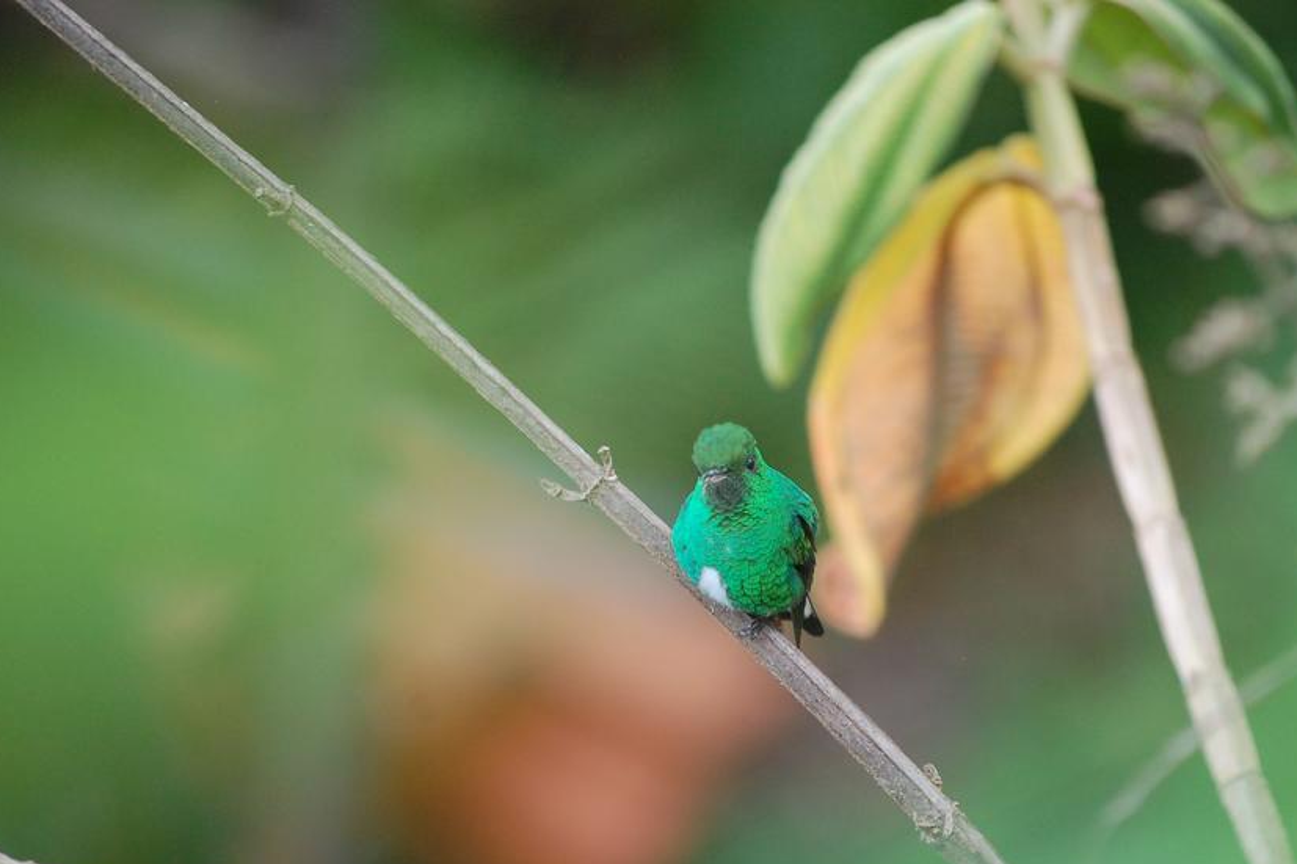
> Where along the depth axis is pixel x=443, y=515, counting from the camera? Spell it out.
Sixty-nine centimetres
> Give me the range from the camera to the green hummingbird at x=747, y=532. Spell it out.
Fifty-eight centimetres
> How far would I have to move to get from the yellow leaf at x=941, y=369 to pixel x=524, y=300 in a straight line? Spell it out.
Twelve centimetres
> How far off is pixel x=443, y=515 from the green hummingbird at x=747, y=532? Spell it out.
Fourteen centimetres
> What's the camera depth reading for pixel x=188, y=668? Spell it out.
Sixty-nine centimetres
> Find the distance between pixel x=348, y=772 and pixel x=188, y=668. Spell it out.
Six centimetres
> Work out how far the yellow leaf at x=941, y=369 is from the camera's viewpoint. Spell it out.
Sixty-nine centimetres
